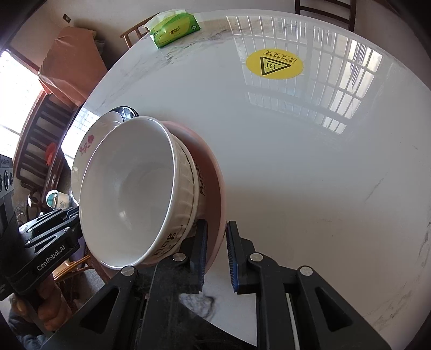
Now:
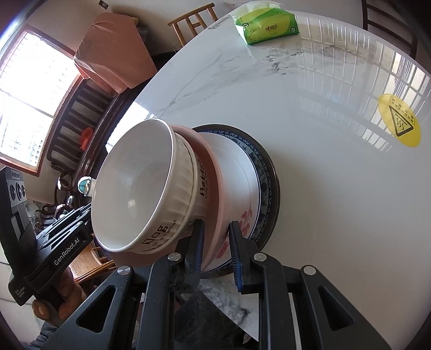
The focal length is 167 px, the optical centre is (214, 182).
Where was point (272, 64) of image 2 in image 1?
[168, 58]
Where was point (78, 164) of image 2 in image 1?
[45, 180]
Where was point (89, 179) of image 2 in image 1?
[56, 193]
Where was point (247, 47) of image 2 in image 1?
[159, 50]
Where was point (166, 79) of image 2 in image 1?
[103, 86]
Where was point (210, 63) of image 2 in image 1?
[131, 68]
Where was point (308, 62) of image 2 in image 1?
[196, 48]
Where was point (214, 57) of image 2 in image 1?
[135, 63]
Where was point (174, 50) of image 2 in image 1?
hidden
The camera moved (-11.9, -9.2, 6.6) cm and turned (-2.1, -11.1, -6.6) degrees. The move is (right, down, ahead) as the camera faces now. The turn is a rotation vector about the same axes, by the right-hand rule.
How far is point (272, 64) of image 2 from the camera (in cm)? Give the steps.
In image 1: (168, 58)
Lens distortion: too large to triangulate
Depth by eye ~ 23.1 cm
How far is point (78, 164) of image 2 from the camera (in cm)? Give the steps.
In image 1: (45, 180)
Lens distortion: too large to triangulate
Depth by eye ~ 184.2 cm
